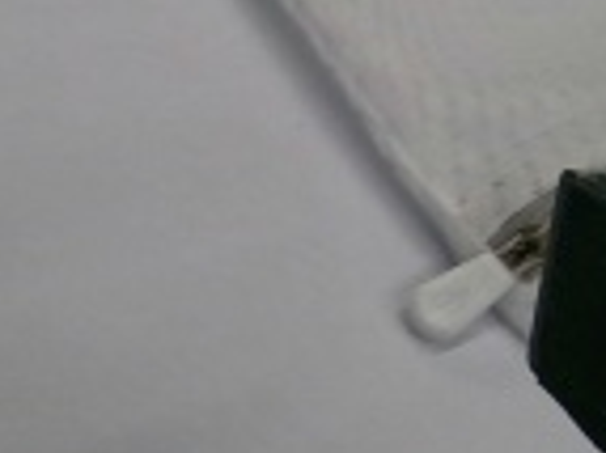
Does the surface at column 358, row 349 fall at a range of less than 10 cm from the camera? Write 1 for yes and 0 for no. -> 0
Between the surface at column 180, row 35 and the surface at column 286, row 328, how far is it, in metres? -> Roughly 0.080 m
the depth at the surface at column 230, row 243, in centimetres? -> Roughly 18.2 cm
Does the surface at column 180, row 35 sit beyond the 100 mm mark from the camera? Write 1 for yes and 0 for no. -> 1
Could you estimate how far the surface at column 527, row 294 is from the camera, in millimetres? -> Roughly 200 mm
